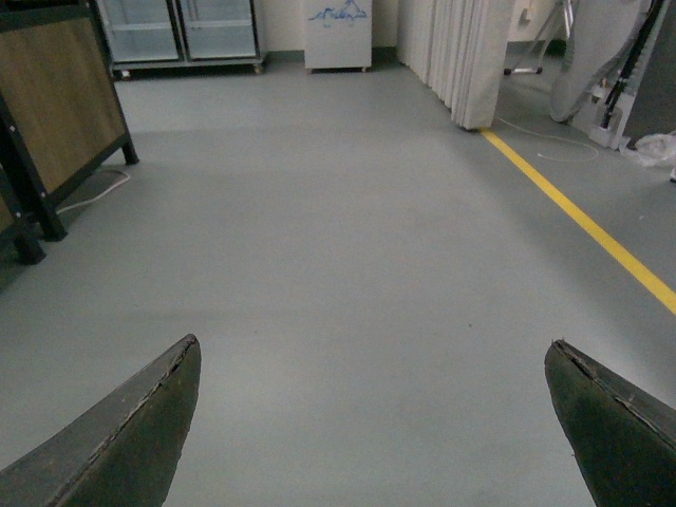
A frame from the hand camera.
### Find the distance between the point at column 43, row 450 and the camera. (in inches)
2.5

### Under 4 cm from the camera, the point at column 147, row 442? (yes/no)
No.

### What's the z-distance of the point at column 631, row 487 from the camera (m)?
0.074

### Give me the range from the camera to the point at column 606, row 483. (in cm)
8.0

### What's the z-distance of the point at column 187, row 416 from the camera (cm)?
9.1

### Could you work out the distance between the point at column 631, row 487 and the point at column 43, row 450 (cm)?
9.8

